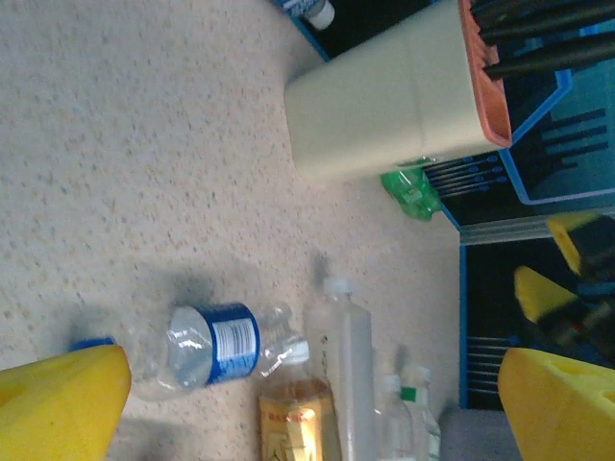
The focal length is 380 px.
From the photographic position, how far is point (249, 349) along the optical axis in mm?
263

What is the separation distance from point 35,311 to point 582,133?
746 mm

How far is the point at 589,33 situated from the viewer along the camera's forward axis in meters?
0.449

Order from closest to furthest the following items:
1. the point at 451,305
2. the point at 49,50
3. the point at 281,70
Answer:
the point at 49,50
the point at 281,70
the point at 451,305

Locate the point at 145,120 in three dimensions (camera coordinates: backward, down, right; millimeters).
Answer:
(-286, -84, -124)

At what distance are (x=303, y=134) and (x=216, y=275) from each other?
185 mm

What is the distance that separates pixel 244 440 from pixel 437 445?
295 millimetres

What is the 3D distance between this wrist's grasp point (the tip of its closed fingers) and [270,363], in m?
0.207

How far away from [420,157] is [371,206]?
0.196 m

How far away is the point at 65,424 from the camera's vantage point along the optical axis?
7.1cm

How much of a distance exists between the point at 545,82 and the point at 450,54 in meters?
0.320

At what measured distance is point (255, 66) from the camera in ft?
1.288

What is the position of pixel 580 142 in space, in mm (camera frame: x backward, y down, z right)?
(-620, -146, 458)

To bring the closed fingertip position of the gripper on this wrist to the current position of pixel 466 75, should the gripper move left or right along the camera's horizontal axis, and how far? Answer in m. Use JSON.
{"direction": "right", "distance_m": 0.127}

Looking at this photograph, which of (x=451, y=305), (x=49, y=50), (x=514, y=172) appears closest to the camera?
(x=49, y=50)

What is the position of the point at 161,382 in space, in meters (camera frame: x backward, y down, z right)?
(-0.229, 0.094, -0.090)

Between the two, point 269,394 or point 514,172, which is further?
point 514,172

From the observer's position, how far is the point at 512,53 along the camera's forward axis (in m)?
0.492

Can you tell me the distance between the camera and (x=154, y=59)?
298 mm

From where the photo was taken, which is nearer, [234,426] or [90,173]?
[90,173]

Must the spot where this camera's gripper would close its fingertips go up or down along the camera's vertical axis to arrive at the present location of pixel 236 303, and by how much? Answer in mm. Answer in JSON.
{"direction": "down", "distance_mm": 22}

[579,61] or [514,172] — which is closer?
[579,61]

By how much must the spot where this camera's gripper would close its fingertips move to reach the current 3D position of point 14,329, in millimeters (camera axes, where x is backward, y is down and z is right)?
(-113, 21, -164)

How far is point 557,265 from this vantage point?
2.647ft

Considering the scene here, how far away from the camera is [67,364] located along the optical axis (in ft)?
0.257

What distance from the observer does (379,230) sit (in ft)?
1.853

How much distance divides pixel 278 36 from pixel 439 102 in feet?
0.721
